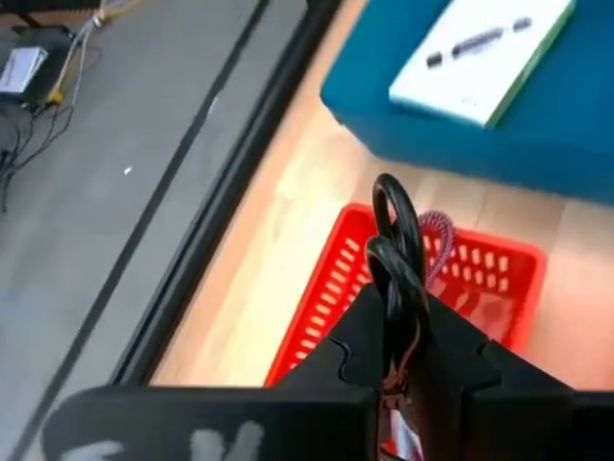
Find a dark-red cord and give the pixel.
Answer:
(445,233)

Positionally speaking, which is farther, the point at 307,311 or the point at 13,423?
the point at 13,423

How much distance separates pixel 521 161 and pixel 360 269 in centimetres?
11.2

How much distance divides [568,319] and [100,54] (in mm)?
2945

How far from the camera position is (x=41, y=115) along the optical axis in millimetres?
2619

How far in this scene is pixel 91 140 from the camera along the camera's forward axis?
2.249m

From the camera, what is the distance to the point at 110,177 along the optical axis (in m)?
2.037

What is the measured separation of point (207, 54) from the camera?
6.743 ft

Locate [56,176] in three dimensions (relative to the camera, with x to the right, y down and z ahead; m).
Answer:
(-1.278, -0.279, 2.265)

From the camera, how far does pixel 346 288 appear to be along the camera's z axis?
250 mm

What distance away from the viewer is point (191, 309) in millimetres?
338

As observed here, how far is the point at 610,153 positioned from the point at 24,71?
3.264 metres

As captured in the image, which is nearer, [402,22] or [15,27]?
[402,22]

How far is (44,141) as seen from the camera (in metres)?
2.478

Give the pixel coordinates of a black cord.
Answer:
(393, 240)

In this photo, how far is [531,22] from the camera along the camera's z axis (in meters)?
0.270

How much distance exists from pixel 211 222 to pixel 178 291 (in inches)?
2.34

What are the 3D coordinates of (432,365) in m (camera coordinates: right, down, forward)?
(0.023, 0.025, 0.073)

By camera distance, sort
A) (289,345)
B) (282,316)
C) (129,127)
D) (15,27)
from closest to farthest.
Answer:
(289,345) < (282,316) < (129,127) < (15,27)

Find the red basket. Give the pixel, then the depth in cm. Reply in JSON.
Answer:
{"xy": [475, 277], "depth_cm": 22.6}
